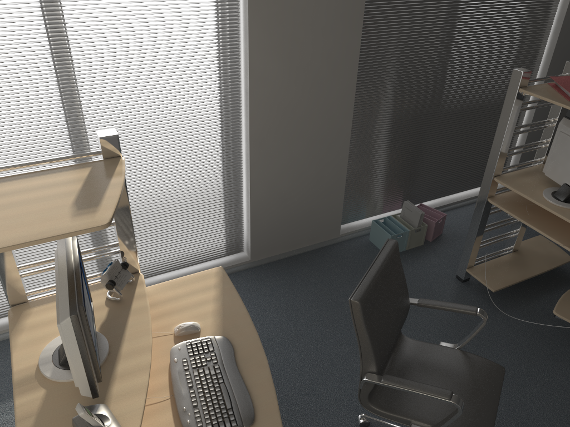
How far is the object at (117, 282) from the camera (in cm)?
211.2
